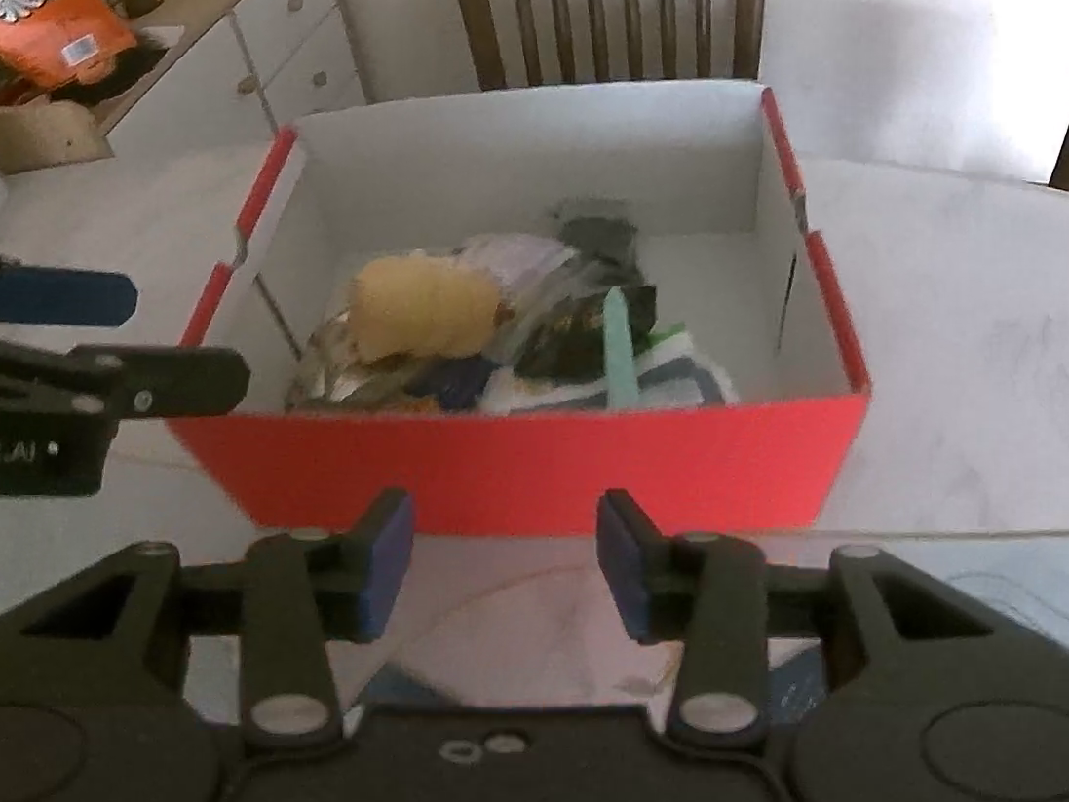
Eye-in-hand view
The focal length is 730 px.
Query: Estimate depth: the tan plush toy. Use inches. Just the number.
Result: 12.7
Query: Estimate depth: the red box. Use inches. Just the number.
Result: 16.0
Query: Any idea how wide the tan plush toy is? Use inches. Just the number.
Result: 1.8
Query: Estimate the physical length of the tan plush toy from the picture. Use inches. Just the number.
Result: 2.8
